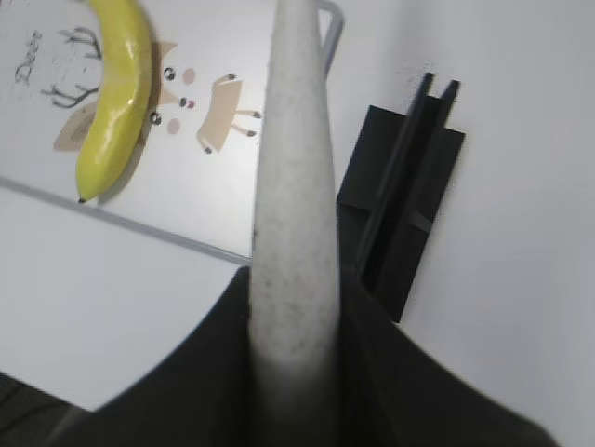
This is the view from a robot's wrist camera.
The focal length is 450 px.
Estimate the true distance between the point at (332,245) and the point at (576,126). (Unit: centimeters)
32.4

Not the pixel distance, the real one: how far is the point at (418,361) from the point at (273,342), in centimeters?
2.7

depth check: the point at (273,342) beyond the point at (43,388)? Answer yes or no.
No.

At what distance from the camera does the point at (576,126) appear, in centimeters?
34.2

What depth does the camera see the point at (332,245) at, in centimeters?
9.5

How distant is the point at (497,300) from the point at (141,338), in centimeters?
29.1

